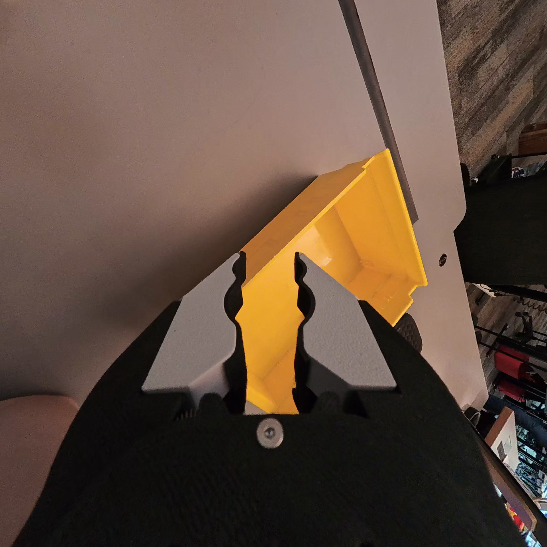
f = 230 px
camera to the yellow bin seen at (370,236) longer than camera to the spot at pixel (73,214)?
yes

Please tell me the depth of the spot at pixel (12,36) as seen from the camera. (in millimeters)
164

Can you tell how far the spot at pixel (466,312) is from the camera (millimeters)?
779

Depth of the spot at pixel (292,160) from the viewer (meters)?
0.294

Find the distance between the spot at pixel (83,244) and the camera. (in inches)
8.4

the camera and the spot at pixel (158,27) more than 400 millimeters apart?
no

